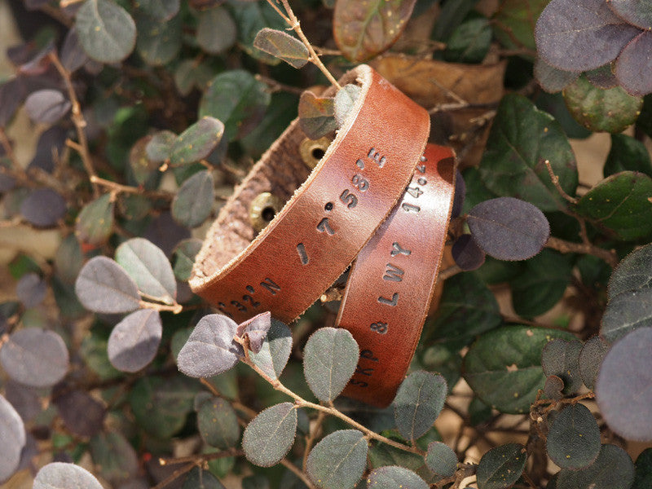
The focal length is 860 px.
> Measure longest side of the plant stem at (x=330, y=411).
The actual length of the plant stem at (x=330, y=411) is close to 5.0 cm.
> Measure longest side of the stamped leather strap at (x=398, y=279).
The actual length of the stamped leather strap at (x=398, y=279) is close to 6.4 cm.
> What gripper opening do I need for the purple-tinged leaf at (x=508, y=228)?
Side to side, the width of the purple-tinged leaf at (x=508, y=228) is about 1.6 cm.
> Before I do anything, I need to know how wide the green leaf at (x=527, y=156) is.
For the green leaf at (x=527, y=156), the width is 2.6 cm.
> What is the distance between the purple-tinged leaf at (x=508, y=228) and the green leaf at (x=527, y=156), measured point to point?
The 3D distance between the purple-tinged leaf at (x=508, y=228) and the green leaf at (x=527, y=156) comes to 3.5 cm.
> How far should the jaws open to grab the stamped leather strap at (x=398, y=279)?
Measured across, the stamped leather strap at (x=398, y=279) comes to 2.0 cm.
